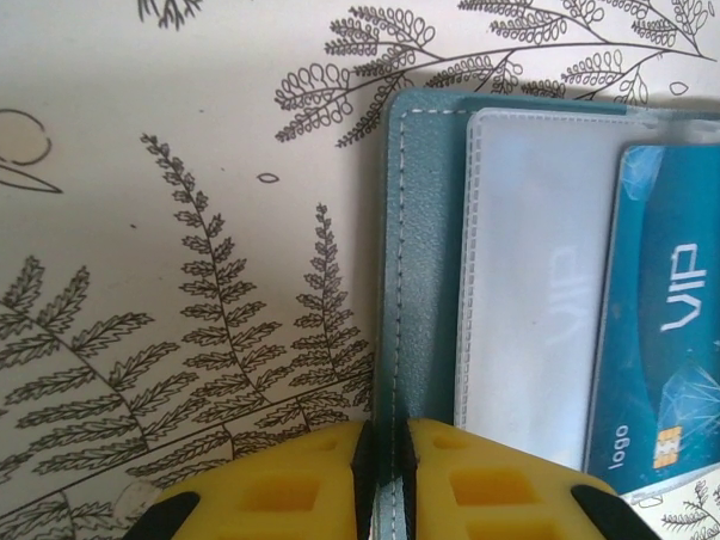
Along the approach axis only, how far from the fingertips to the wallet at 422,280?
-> 0.8 centimeters
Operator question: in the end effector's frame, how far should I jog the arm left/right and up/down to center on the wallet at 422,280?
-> 0.7 centimeters right, 3.2 centimeters up
